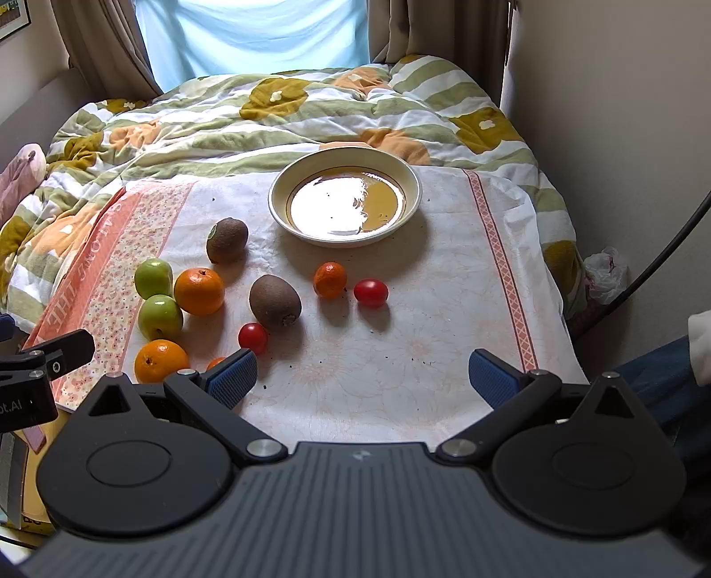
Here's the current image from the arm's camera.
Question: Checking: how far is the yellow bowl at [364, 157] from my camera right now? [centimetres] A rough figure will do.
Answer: 47

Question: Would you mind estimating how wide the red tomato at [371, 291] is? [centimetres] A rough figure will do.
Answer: 4

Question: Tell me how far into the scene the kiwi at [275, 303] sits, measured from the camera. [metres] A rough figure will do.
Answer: 0.31

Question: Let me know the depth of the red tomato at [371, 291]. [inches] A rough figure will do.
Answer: 13

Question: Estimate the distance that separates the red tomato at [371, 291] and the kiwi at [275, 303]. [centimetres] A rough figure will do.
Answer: 10

